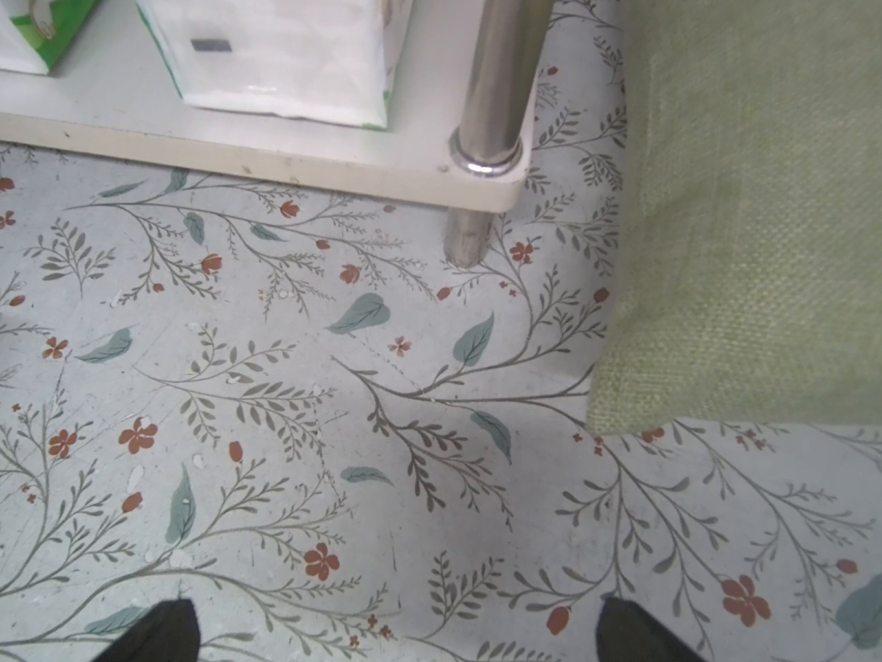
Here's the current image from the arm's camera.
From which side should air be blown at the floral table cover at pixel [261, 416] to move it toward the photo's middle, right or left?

left

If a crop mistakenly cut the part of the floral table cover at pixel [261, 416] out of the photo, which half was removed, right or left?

left

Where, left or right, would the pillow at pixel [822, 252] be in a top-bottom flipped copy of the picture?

right

